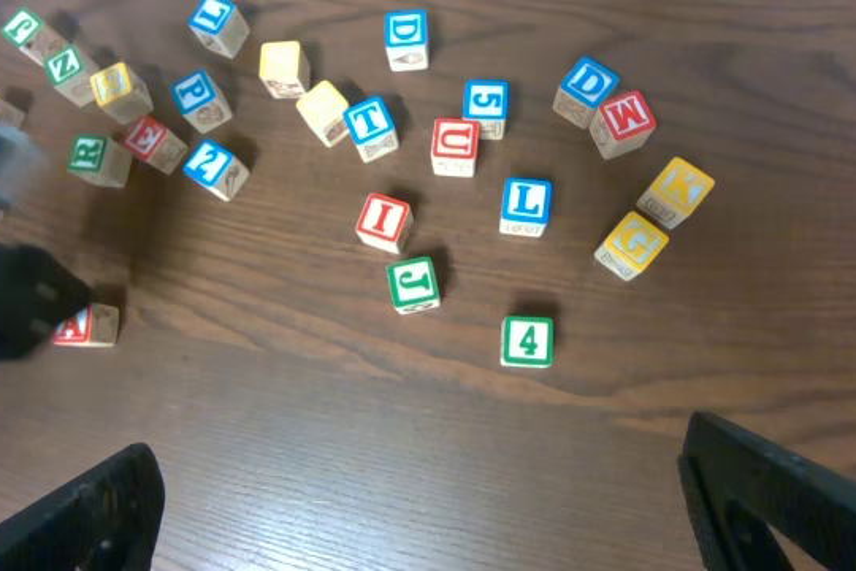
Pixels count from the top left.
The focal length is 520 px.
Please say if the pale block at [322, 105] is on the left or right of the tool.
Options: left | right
left
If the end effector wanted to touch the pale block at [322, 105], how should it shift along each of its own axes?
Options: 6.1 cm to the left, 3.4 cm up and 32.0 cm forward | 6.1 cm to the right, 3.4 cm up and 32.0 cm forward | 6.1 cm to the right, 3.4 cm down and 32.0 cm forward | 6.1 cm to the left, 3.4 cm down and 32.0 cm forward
6.1 cm to the left, 3.4 cm up and 32.0 cm forward
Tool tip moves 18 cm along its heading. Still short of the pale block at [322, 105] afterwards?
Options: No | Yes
Yes
